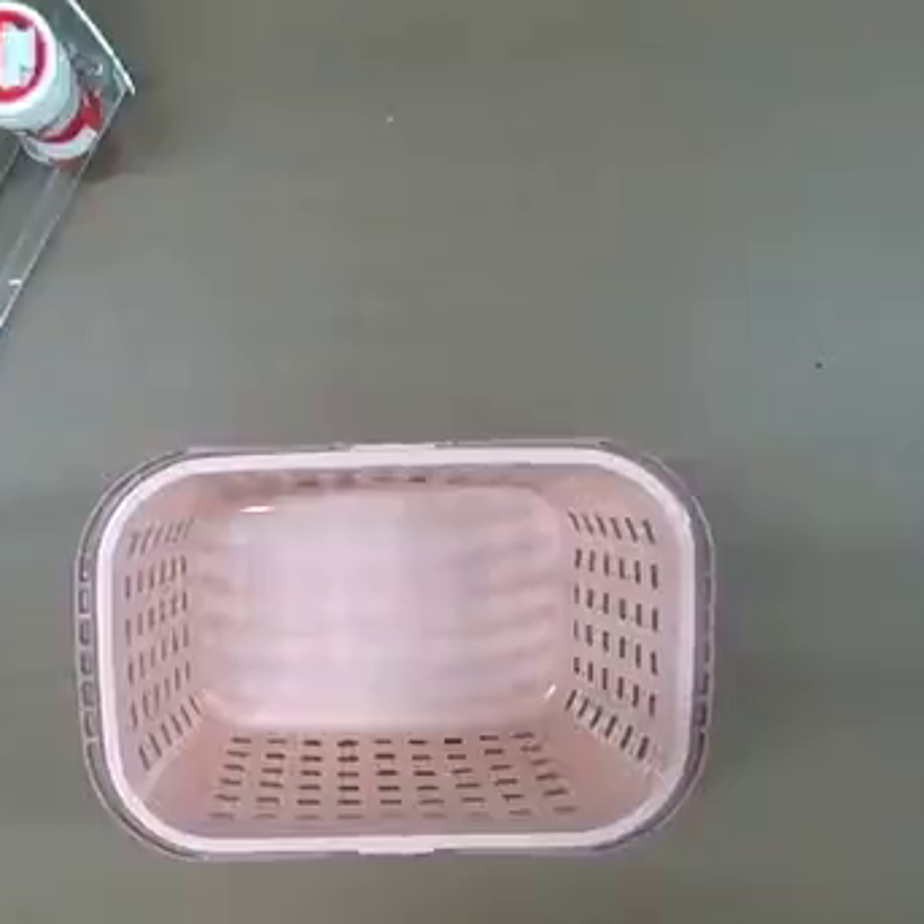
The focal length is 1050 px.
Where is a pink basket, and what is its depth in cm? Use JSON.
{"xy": [373, 650], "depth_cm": 66.7}
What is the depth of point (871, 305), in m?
0.639
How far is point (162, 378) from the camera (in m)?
0.650
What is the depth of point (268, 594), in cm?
66.3
